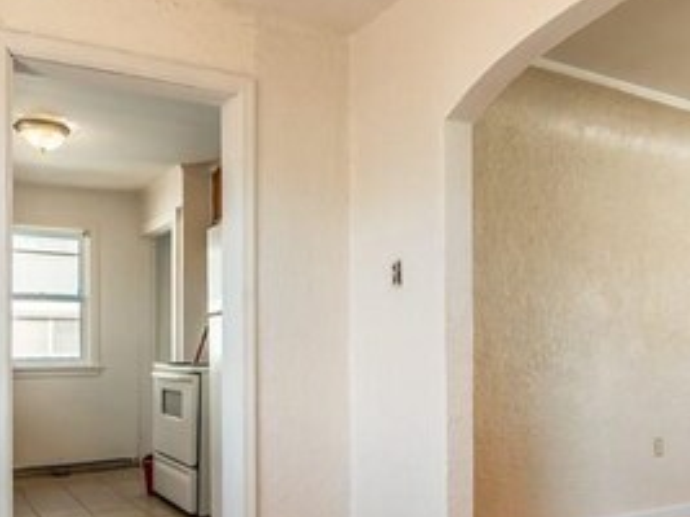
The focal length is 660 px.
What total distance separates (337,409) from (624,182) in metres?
2.29

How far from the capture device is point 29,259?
5.58m

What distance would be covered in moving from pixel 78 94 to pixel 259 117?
153cm

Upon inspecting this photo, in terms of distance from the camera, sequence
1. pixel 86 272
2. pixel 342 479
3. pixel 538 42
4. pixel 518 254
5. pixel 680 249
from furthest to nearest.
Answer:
pixel 86 272 → pixel 680 249 → pixel 518 254 → pixel 342 479 → pixel 538 42

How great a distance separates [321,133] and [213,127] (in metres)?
1.64

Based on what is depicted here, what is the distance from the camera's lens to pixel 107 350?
5.73 m

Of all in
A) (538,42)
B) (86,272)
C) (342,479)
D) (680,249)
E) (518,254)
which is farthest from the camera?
(86,272)

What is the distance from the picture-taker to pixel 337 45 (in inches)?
122

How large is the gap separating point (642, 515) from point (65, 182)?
16.3ft

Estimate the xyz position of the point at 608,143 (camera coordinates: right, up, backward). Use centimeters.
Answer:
(146, 61, -401)

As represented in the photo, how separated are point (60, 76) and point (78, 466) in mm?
4059

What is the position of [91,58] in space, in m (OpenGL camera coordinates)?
(-0.94, 0.72, -2.44)

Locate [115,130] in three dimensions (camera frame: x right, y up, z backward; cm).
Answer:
(-153, 82, -433)

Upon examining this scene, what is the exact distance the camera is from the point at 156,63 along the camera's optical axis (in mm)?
2576

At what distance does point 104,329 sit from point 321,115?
3.68 metres

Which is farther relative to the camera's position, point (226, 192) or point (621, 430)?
point (621, 430)

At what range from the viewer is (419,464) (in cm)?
254

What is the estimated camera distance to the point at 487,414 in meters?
3.35

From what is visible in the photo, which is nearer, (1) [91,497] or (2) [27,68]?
(2) [27,68]

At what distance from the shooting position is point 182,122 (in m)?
4.22

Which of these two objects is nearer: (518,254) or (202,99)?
(202,99)

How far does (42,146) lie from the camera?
163 inches

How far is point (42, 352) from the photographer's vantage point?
554 cm
